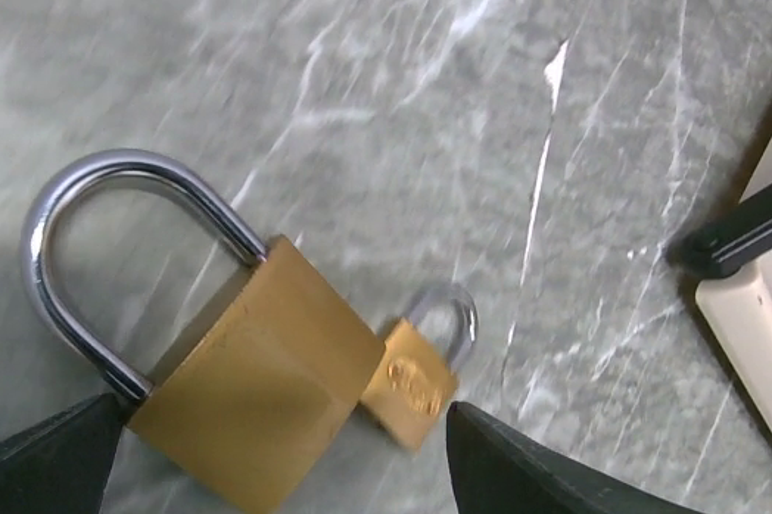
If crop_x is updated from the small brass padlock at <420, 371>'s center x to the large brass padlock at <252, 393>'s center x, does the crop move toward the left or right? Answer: left
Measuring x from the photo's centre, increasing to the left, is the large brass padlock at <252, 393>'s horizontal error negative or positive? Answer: positive
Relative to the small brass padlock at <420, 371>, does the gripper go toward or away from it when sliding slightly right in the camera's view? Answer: toward
